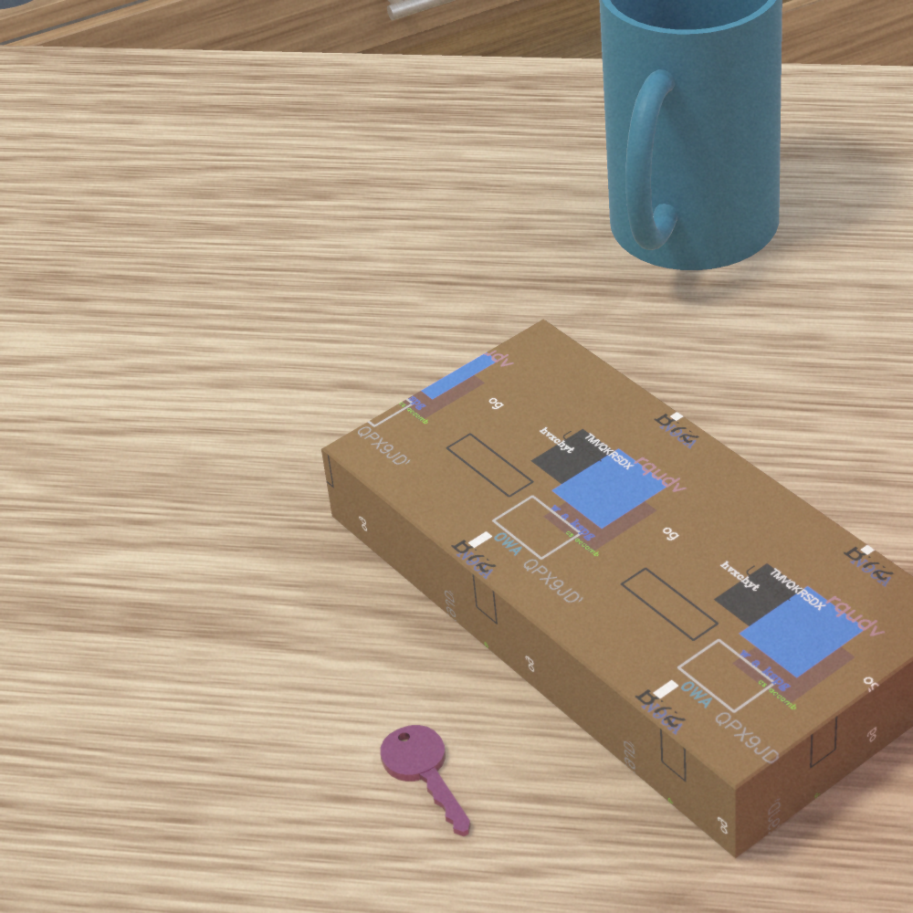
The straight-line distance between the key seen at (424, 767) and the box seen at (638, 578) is 3.8 inches.
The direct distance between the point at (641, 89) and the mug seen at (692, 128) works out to 1.4 inches.
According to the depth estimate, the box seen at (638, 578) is 31.4 inches from the camera.
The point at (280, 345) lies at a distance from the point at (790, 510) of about 9.7 inches.
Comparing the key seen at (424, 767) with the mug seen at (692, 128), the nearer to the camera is the key.
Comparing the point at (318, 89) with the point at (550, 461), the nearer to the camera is the point at (550, 461).
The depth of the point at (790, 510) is 32.1 inches.
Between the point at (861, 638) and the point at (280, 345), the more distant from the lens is the point at (280, 345).
